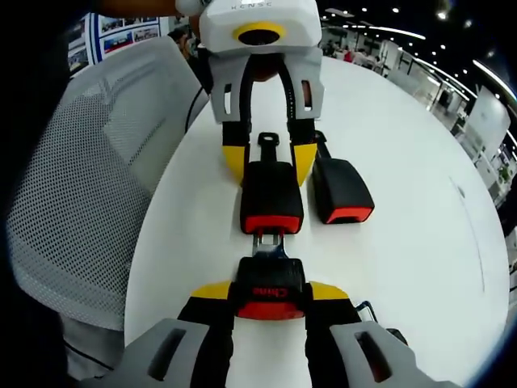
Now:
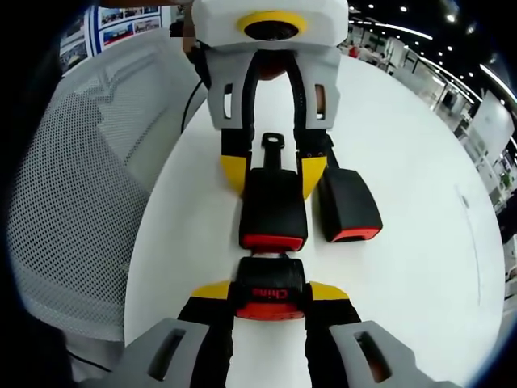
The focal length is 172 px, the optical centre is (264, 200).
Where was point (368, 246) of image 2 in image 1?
[362, 228]
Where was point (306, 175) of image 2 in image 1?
[299, 161]
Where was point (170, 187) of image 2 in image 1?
[175, 181]
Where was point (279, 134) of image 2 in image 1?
[274, 133]
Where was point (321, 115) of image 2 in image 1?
[310, 108]
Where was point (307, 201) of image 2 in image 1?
[302, 187]
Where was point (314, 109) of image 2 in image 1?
[302, 101]
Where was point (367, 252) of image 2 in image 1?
[361, 234]
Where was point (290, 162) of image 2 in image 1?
[285, 155]
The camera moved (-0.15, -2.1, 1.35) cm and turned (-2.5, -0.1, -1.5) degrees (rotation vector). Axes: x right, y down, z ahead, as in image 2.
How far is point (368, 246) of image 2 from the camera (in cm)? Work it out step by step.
Same point in image 1: (362, 228)
Lens distortion: too large to triangulate
Depth by eye ~ 15.5 cm
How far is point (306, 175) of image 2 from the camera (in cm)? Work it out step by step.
Same point in image 1: (299, 161)
Lens distortion: small
With the camera's turn undone = (299, 161) rotated by (2.5, 0.1, 1.5) degrees = (301, 154)
Disparity in y = 154 - 175 = -21 px
Pixels from centre = 154 - 200 = -46 px
Depth = (focal length * move down - pixels from centre * move ahead) / disparity = (172 * (-2.1) - (-46) * 1.35) / (-21) = (-361.2 - (-62.1)) / (-21) = -299.1 / (-21) = 14.2 cm
